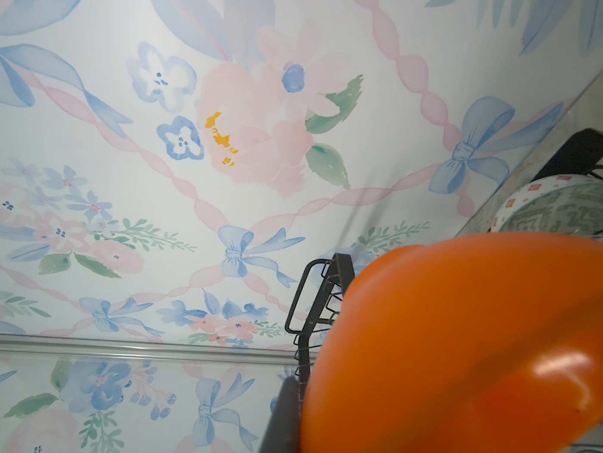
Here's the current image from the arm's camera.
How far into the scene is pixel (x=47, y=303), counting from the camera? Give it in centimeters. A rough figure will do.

About 65 cm.

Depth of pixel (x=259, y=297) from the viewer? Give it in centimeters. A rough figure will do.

About 66 cm.

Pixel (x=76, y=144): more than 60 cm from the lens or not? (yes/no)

No.

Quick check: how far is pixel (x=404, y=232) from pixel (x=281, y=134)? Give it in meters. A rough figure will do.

About 0.28 m.

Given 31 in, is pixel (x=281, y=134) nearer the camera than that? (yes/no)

Yes.

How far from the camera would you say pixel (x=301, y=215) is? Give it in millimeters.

About 486 mm.

